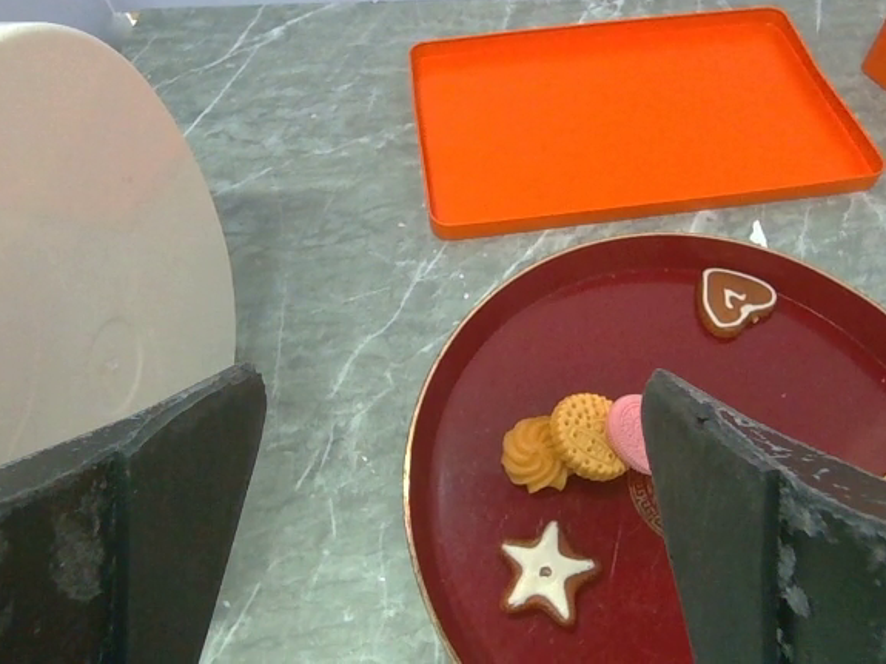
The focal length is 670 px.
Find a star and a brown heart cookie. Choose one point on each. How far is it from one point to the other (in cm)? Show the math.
Star: at (549, 570), depth ≈ 31.7 cm
Brown heart cookie: at (735, 302), depth ≈ 40.0 cm
Gap across the image ≈ 17.6 cm
Depth gap = 40.0 - 31.7 = 8.3 cm
Distance = √(gap across the image² + depth gap²) = √(17.6² + 8.3²) = 19.5 cm
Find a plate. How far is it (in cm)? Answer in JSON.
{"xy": [826, 372], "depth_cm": 38.5}
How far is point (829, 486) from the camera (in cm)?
8.2
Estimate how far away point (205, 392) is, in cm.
12.1
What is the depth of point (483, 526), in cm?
33.9
